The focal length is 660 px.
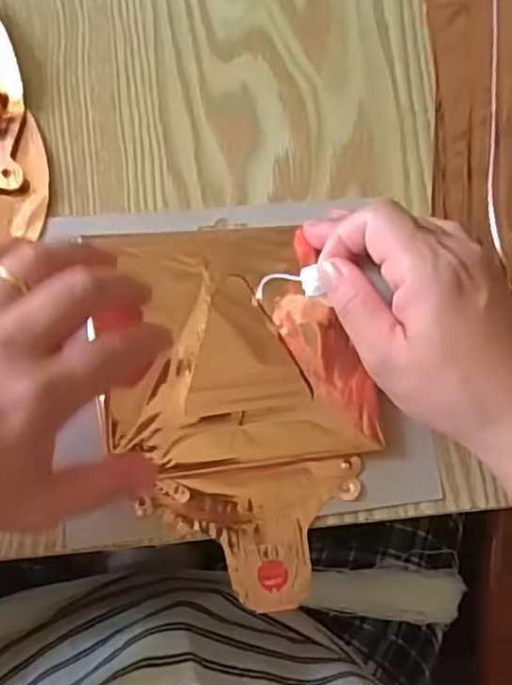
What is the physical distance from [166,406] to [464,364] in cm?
13.8

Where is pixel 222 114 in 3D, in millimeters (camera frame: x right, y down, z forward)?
(-19, -114, 374)

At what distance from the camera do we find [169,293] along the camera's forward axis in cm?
33.3

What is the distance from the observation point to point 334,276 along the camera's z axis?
0.319 m

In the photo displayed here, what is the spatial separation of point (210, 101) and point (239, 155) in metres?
0.033

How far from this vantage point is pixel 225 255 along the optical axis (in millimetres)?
349

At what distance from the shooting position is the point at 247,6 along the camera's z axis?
39.2cm

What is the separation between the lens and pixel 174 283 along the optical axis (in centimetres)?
33.5

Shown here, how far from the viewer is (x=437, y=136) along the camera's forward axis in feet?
1.289

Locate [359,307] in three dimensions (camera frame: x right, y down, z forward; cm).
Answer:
(4.6, -1.2, 30.7)

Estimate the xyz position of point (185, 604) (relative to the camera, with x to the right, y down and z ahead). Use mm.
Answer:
(-45, 169, 397)

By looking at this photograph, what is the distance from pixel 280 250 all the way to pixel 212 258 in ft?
0.125

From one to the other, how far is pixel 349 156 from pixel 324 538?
31.7 cm

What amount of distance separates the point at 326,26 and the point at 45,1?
0.490 ft

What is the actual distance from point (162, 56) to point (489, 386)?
0.242 metres

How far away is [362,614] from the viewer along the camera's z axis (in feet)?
1.647

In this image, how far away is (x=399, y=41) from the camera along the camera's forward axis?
404 mm

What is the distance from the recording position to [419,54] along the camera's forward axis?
0.404 meters
